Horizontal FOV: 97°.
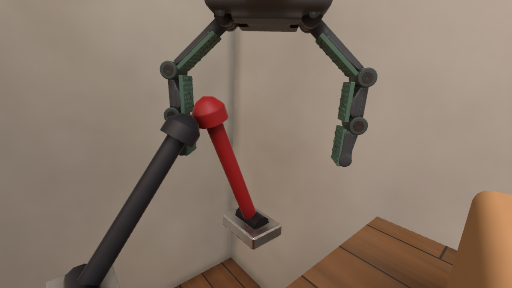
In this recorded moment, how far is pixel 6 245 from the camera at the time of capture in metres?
0.514

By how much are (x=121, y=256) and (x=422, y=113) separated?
84.8cm

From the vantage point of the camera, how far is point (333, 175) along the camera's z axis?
1.820ft

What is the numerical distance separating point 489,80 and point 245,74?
1.915ft

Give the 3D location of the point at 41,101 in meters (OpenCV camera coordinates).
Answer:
(-0.471, -0.093, 0.502)

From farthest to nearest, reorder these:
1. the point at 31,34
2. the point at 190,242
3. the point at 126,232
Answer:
the point at 190,242
the point at 31,34
the point at 126,232

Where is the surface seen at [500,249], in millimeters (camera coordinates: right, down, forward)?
(87, 37, 81)

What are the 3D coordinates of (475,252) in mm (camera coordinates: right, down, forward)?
(89, 44, 93)

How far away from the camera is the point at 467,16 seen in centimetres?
34.5

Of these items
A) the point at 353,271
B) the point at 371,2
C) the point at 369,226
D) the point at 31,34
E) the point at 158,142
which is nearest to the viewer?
the point at 353,271

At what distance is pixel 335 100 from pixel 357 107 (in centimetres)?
35.3

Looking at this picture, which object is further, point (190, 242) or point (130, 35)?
point (190, 242)

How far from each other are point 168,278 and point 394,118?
0.862m

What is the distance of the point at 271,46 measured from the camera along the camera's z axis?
2.148 feet

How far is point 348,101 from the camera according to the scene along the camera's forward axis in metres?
0.192

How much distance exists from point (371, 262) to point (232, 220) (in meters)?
0.145

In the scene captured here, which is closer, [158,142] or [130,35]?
[130,35]

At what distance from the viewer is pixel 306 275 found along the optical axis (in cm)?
19.1

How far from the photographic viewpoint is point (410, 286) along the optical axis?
0.185m

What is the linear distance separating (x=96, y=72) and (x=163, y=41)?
189 mm

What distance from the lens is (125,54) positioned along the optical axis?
58.4 centimetres

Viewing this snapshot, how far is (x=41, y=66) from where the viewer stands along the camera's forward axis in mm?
490

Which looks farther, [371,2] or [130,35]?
[130,35]
